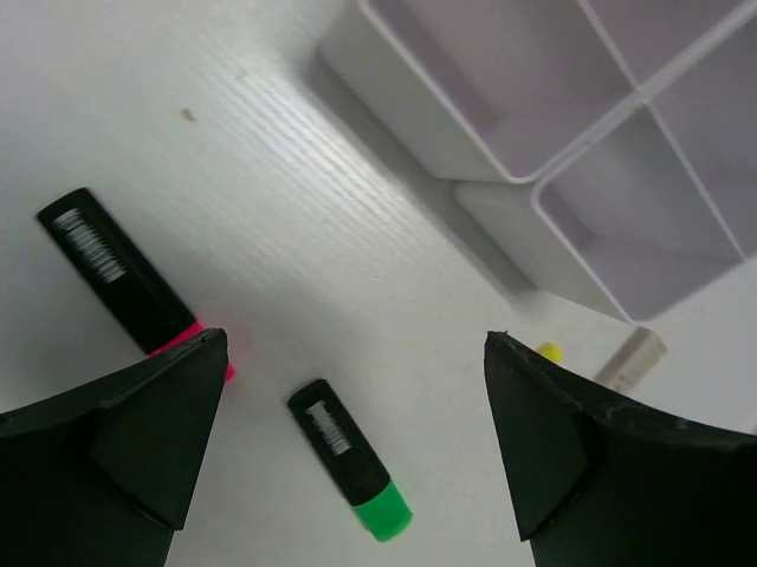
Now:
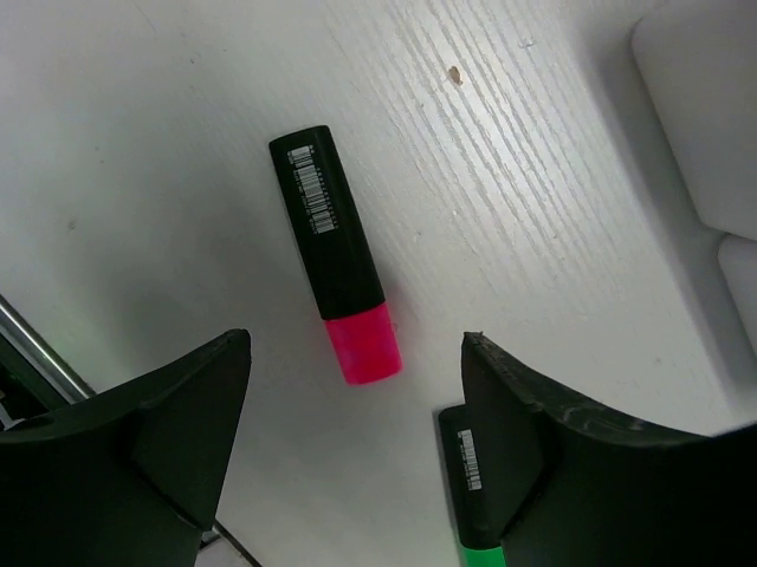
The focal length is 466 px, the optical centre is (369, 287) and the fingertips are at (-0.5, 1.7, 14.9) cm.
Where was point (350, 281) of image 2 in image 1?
[158, 313]
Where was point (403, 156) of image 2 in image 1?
[170, 193]
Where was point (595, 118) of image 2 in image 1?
[319, 119]
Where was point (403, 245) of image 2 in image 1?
[198, 268]
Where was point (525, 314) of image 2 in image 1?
[328, 292]
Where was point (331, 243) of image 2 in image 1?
[126, 287]
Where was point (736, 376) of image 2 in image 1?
[509, 284]
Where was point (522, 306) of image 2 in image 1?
[322, 287]
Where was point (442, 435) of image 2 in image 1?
[296, 417]
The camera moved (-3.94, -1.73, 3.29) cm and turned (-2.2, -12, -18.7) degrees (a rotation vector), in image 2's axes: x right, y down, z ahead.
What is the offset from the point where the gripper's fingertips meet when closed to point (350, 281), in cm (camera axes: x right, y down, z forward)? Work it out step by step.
In image 1: (158, 313)
Lens distortion: small
Corrected for the turn = (158, 313) rotated by (2.2, 12, 18.7) degrees = (271, 245)
Shift in x = 271 - 350 = -79 px
Pixels from centre = 271 - 369 = -98 px
Depth = (focal length * move right - pixels from centre * move ahead) / shift = (466 * (-3.94) - (-98) * 3.29) / (-79) = (-1836.04 - (-322.42)) / (-79) = -1513.62 / (-79) = 19.2 cm
Right of the camera = (x - centre x) * depth / focal length = (350 - 369) * 19.2 / 466 = -0.8 cm
Down from the camera = (y - centre y) * depth / focal length = (281 - 287) * 19.2 / 466 = -0.2 cm
Offset = (right, down, depth) - fingertips = (-0.8, -0.2, 19.2) - (-0.5, 1.7, 14.9) = (-0.3, -1.9, 4.3) cm
Between the fingers? no
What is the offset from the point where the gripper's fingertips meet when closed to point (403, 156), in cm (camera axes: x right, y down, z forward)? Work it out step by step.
In image 1: (170, 193)
Lens distortion: small
Corrected for the turn = (170, 193) rotated by (2.2, 12, 18.7) degrees = (315, 139)
Shift in x = 315 - 403 = -88 px
Pixels from centre = 315 - 369 = -54 px
Depth = (focal length * move right - pixels from centre * move ahead) / shift = (466 * (-3.94) - (-54) * 3.29) / (-88) = (-1836.04 - (-177.66)) / (-88) = -1658.38 / (-88) = 18.8 cm
Right of the camera = (x - centre x) * depth / focal length = (403 - 369) * 18.8 / 466 = 1.4 cm
Down from the camera = (y - centre y) * depth / focal length = (156 - 287) * 18.8 / 466 = -5.3 cm
Offset = (right, down, depth) - fingertips = (1.4, -5.3, 18.8) - (-0.5, 1.7, 14.9) = (1.9, -7.0, 3.9) cm
Between the fingers? no
